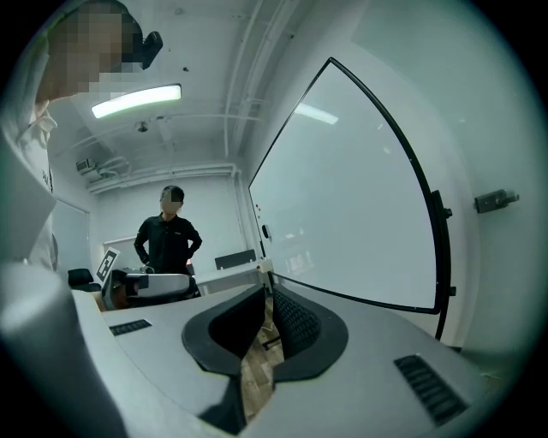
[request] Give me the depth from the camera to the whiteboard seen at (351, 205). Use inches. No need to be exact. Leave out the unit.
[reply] 15
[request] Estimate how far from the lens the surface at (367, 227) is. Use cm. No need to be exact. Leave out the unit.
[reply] 35
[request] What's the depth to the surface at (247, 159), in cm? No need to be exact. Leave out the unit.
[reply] 281
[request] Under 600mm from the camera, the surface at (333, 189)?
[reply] Yes
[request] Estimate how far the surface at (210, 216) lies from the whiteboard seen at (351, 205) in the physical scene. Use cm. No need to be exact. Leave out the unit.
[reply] 256
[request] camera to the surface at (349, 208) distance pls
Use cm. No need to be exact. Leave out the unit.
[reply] 40
